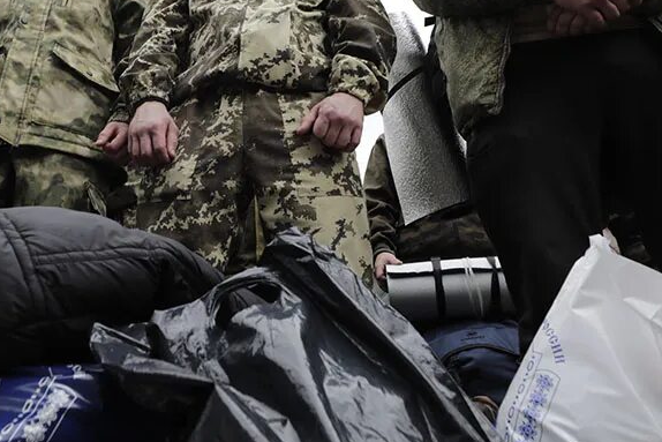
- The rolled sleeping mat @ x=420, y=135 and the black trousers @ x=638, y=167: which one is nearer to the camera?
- the black trousers
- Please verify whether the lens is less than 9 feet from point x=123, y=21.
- yes
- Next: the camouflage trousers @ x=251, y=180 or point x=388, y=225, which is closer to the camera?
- the camouflage trousers @ x=251, y=180
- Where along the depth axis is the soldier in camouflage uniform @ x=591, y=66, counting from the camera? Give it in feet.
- about 4.3 feet
